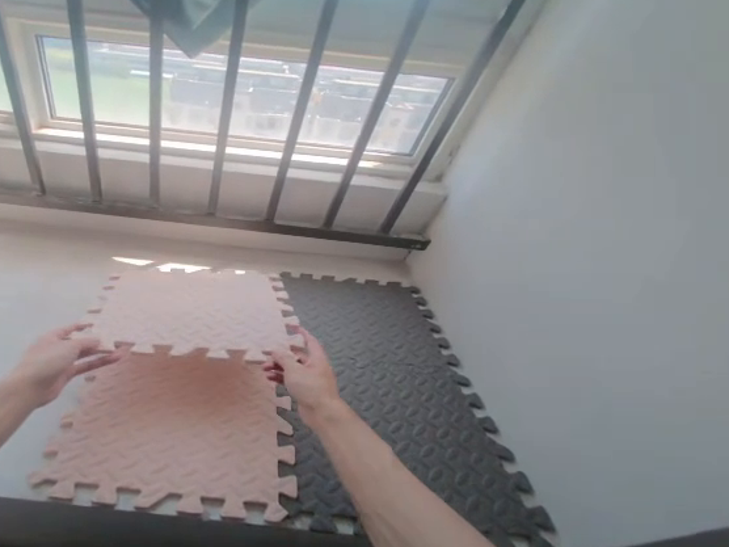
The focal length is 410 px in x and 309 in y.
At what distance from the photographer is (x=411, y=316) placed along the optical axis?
0.85m

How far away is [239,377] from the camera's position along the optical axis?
58.8cm

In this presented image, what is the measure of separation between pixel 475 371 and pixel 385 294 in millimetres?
249

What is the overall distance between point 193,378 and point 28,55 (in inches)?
33.46

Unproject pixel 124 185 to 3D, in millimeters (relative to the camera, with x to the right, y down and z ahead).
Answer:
(-469, -236, 714)

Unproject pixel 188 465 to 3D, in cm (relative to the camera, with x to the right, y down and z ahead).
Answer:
(-19.9, 30.0, 43.3)

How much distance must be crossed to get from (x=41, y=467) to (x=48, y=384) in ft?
0.57

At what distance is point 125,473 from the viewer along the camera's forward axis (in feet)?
1.30

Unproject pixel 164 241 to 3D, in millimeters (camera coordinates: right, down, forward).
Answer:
(-454, -101, 858)

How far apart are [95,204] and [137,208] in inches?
3.75

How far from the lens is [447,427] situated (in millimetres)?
640

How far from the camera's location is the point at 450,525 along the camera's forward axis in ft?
1.03

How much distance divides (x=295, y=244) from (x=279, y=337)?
50.2cm

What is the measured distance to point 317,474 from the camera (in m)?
0.49

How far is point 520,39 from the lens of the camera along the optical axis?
0.79 metres

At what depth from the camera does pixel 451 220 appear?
35.32 inches

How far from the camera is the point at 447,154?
0.93m

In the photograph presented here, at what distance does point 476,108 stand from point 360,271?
453 millimetres
